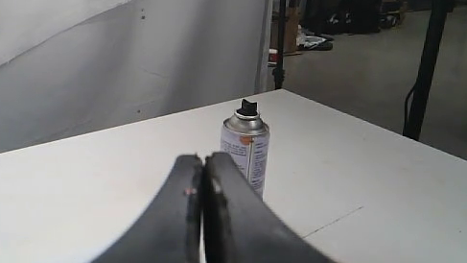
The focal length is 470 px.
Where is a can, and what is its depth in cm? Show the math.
Pixel: (245, 148)
Endpoints: (220, 143), (268, 149)
Size in the image = √((268 − 220)² + (149 − 143)²) = 48 px
Real size ≈ 5.9 cm
Distance = focal length × real size / size in the image = 470 × 5.9 / 48 = 57.8 cm
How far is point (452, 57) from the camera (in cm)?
498.9
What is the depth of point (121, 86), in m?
1.253
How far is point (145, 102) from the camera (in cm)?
132.6
